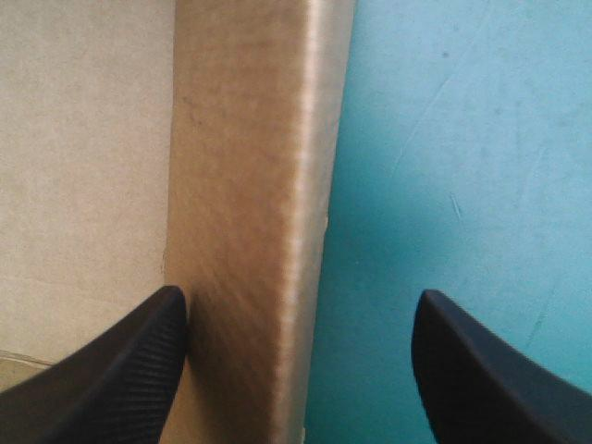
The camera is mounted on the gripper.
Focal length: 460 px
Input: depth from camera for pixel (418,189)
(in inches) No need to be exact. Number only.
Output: 7
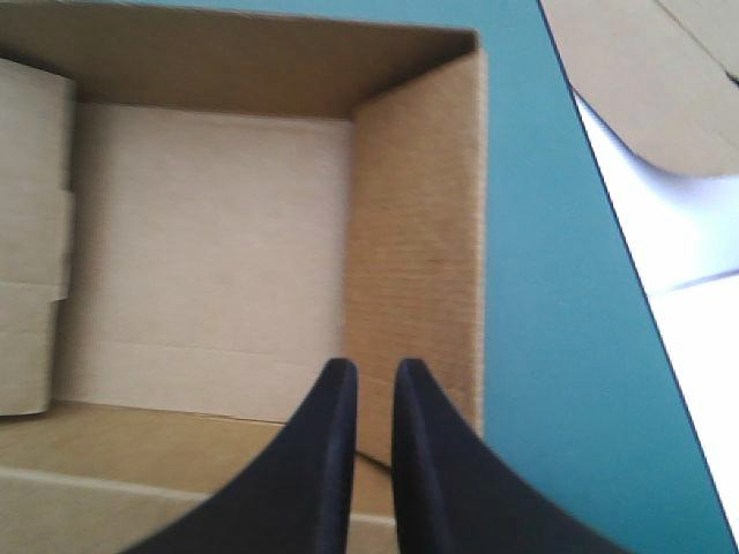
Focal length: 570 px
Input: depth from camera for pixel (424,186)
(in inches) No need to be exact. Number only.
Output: 10
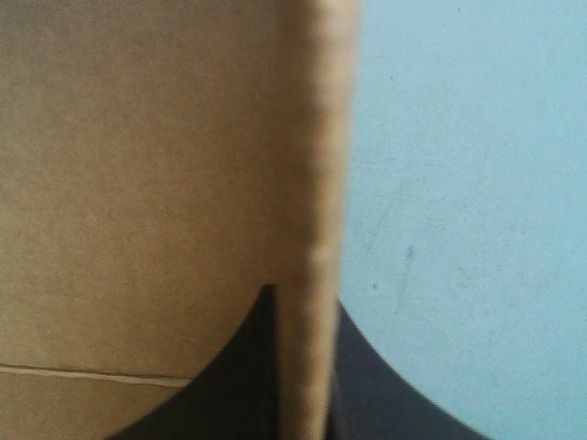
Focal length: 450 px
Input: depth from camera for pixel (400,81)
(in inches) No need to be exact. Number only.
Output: 15
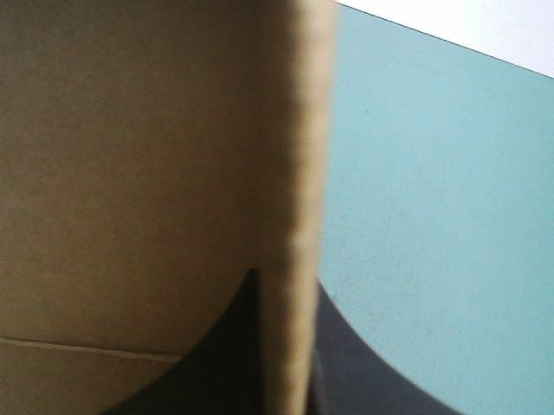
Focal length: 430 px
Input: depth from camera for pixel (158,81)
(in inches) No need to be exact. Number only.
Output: 7
